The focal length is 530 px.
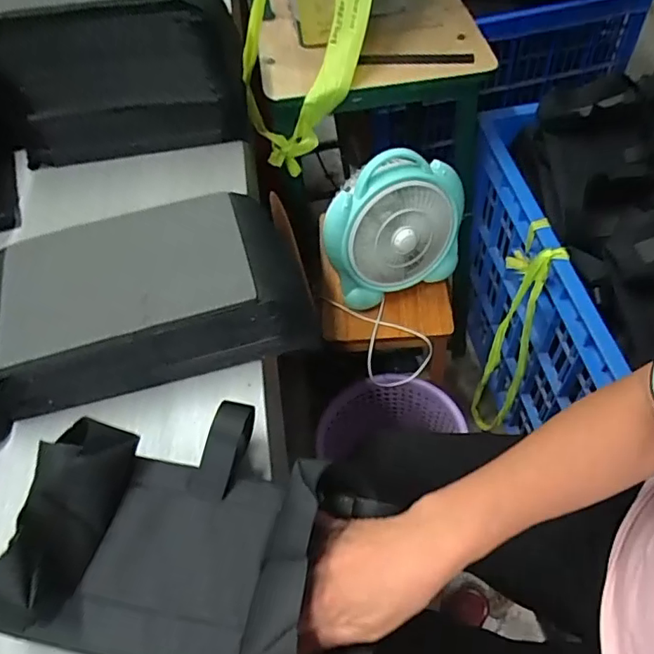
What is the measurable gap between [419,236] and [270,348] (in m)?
0.46

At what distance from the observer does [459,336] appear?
4.296 ft

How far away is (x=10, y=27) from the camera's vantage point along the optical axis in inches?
24.21

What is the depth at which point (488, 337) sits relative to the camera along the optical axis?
3.782 ft

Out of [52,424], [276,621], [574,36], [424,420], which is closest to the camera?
[276,621]

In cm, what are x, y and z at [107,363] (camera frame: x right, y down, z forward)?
(-19.1, 3.3, 48.2)

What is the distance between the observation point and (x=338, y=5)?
75.8 centimetres

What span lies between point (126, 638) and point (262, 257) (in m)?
0.34

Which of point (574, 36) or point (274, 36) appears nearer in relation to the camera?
point (274, 36)

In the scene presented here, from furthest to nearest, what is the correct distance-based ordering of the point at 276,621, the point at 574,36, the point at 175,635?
the point at 574,36 > the point at 175,635 > the point at 276,621

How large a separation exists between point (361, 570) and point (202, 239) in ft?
1.18

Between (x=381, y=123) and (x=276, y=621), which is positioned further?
(x=381, y=123)

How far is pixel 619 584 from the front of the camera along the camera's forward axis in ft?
1.32

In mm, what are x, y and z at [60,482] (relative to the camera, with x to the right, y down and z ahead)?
(-189, 112, 390)

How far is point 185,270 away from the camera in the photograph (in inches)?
22.55

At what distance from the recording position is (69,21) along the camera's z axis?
60.6cm

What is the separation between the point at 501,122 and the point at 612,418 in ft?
2.31

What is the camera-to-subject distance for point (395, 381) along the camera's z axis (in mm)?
979

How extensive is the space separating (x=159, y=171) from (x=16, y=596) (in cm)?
51.9

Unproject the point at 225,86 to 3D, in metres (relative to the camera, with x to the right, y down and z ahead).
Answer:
(-0.123, -0.294, 0.692)

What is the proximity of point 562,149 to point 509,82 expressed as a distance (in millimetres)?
819

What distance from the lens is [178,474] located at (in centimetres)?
43.0

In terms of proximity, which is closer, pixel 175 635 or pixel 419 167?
pixel 175 635
